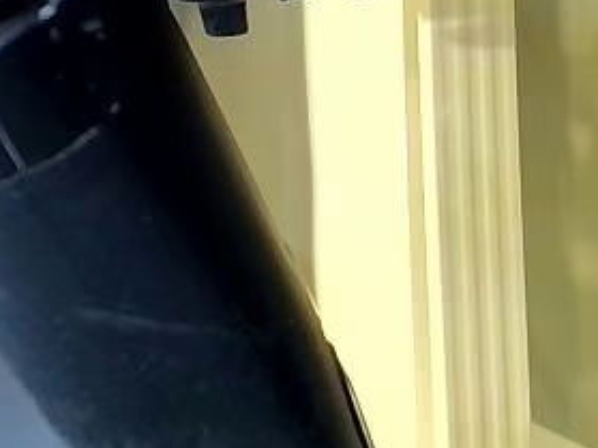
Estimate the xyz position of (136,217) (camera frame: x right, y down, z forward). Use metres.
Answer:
(-0.015, -0.001, 0.059)

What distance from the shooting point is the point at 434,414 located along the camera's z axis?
0.988 ft

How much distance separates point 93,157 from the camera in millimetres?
56

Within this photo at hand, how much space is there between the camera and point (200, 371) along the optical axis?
0.069 meters

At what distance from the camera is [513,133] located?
11.37 inches

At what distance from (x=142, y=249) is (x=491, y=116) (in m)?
0.248

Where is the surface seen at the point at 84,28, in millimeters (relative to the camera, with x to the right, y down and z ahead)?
(-18, -16, 51)

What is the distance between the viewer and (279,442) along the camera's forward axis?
7.7cm

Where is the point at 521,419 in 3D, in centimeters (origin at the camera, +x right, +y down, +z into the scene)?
(9.5, 8.2, 30.9)

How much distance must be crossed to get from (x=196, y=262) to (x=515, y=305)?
0.261 meters

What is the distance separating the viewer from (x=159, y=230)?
0.061m

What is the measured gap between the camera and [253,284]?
68 millimetres

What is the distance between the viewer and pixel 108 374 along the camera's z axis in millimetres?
68

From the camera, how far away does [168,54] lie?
5.8cm
